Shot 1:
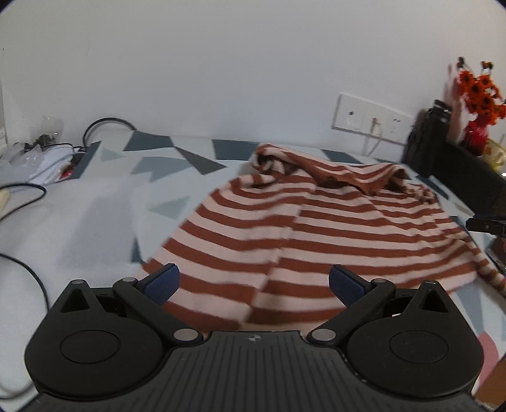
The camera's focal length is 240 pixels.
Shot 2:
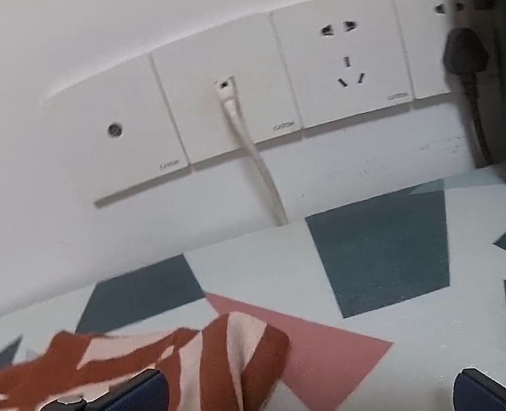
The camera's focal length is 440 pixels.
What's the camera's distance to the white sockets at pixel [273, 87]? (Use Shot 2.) 30.3 cm
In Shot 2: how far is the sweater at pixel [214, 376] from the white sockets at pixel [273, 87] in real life 20.3 cm
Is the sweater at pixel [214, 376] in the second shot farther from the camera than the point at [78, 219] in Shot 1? no
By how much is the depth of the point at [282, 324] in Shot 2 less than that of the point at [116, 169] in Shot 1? 11.7 cm
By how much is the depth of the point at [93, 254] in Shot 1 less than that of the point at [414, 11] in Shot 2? 7.8 cm
